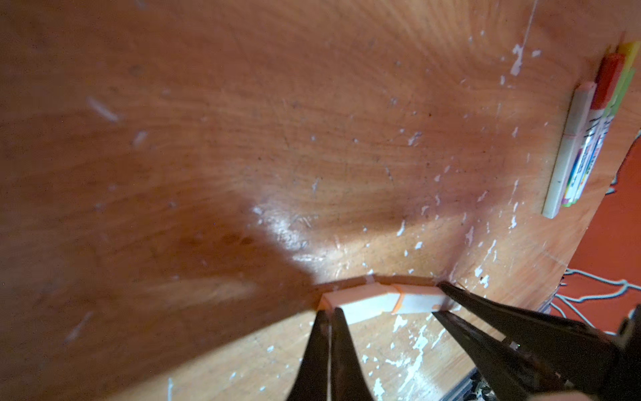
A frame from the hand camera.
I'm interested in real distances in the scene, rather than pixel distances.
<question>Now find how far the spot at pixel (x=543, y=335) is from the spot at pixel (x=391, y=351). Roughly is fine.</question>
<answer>It comes to 89 millimetres.</answer>
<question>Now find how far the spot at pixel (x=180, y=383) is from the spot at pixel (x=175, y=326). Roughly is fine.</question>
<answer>It comes to 25 millimetres.</answer>
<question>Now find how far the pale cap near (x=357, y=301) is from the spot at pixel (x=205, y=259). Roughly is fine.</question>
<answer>It comes to 71 millimetres.</answer>
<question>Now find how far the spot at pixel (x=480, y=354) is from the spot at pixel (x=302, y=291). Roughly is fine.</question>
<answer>It comes to 117 millimetres.</answer>
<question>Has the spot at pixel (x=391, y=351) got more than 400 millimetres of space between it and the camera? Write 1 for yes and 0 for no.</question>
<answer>0</answer>
